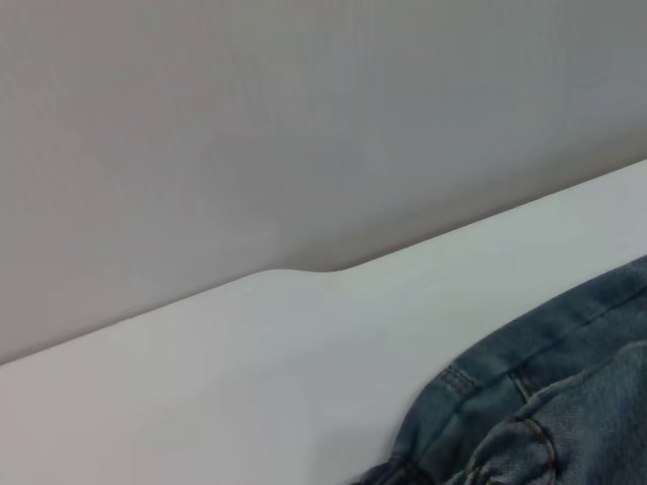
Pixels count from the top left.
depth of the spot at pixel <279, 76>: 32.3cm
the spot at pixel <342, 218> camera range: 41.6cm
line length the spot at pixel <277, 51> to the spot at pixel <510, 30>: 14.0cm
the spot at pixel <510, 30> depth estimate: 35.7cm
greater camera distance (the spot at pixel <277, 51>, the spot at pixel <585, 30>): the spot at pixel <585, 30>
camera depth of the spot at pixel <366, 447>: 32.6cm
